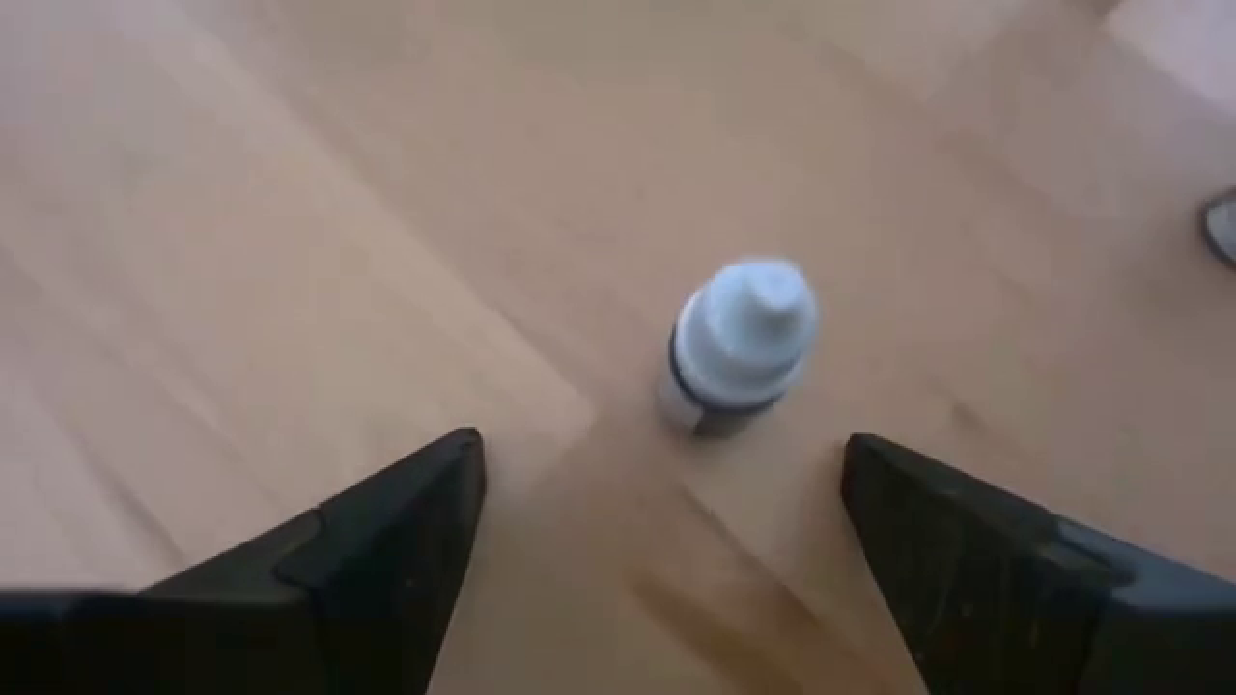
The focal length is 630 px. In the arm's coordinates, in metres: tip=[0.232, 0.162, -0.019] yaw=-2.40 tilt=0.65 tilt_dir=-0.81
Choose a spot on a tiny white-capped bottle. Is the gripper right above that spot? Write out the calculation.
Tiny white-capped bottle: at (736, 346)
Spot straight below the gripper: (676, 456)
Error right in the picture: about 0.005 m
Error up in the picture: about 0.010 m
Picture right, in the arm's axes = (cos(yaw), sin(yaw)) = (cos(-2.40), sin(-2.40)) = (-0.737, -0.675)
Picture up, in the arm's axes = (-sin(yaw), cos(yaw)) = (0.675, -0.737)
Move = error right * picture right + error up * picture up = 0.005 * (-0.737, -0.675) + 0.010 * (0.675, -0.737) = (0.003, -0.011) m
Goal = tip + move = (0.232, 0.162) + (0.003, -0.011) = (0.235, 0.151) m
Distance to move = sqrt(0.003^2 + (-0.011)^2) = 0.011 m
Lined up (within 0.02 m)? 0.011 < 0.02, so yes
